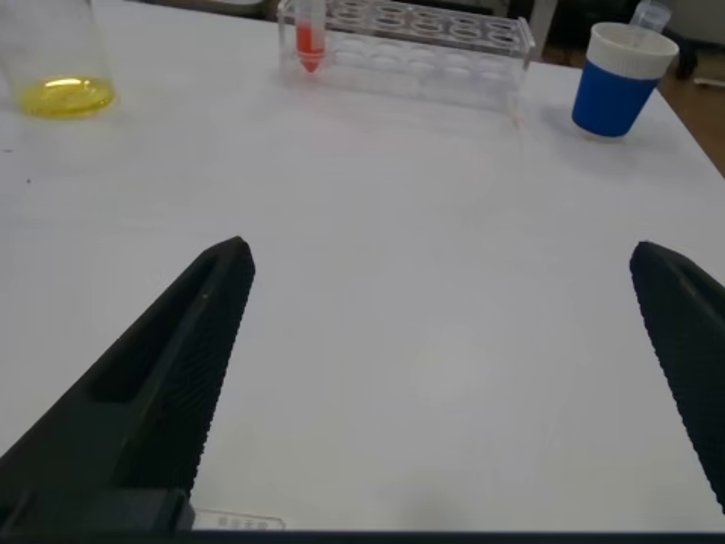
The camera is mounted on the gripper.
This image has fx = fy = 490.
approx. length of the cup near x=632, y=53: 10.3 cm.
the cup near x=632, y=53 physical width: 6.5 cm.
the cup near x=632, y=53 distance from lens: 41.6 cm.
